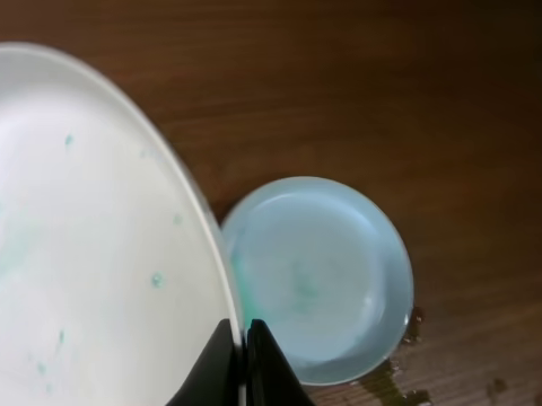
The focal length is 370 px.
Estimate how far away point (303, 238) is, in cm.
34.9
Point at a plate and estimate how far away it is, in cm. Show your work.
Pixel: (321, 265)
Edge pixels: (299, 177), (348, 380)
Span in pixels = √((348 - 299)² + (380 - 177)²) = 209 px
True span ≈ 18.4 cm
Distance from the camera = focal length × true span / span in pixels = 370 × 18.4 / 209 = 32.6 cm
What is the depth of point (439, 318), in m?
0.348
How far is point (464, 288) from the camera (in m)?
0.363
